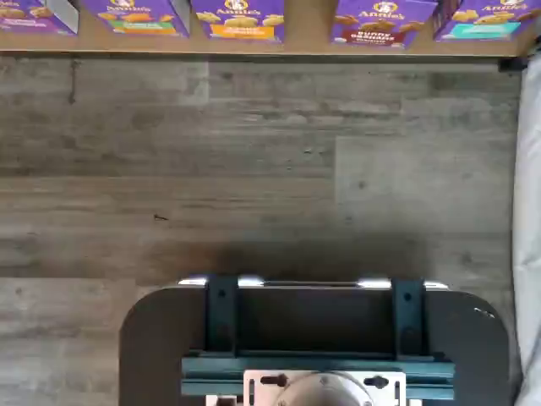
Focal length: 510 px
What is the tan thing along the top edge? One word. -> Shelf
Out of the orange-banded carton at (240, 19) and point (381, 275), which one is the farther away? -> Point (381, 275)
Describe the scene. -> The camera looks down on a grey-brown wood-look floor, with a row of purple Annie's boxes on a tan shelf along the top. At the bottom is a black rounded piece of equipment with dark bars and a silver metal plate. Something pale runs down the right edge.
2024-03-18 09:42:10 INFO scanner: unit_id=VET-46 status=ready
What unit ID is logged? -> VET-46
